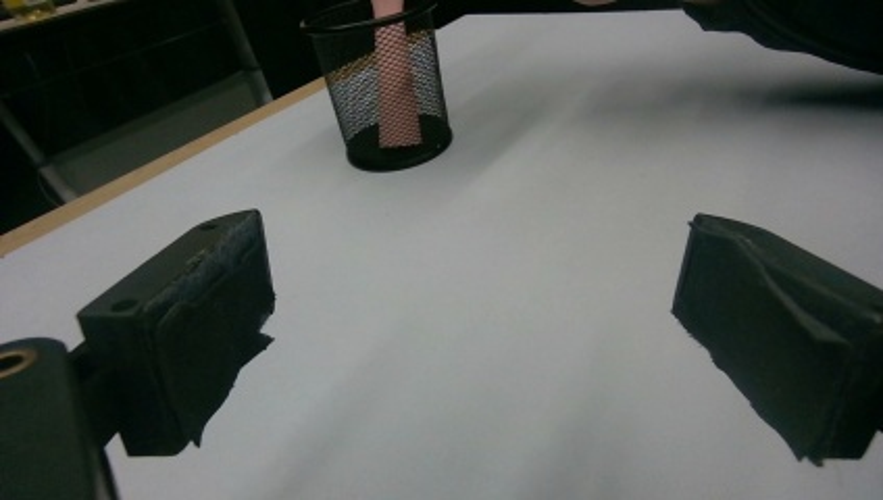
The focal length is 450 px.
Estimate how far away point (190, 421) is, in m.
0.07
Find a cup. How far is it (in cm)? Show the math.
Location: (359, 94)
Opposite edges: (329, 90), (440, 77)
Span in the image = sqrt((440 - 329)^2 + (90 - 77)^2) = 112 px
Physical span: about 7.6 cm
Distance = focal length * physical span / span in the image = 450 * 7.6 / 112 = 30.5 cm
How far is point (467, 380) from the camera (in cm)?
18.0
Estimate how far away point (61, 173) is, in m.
1.36
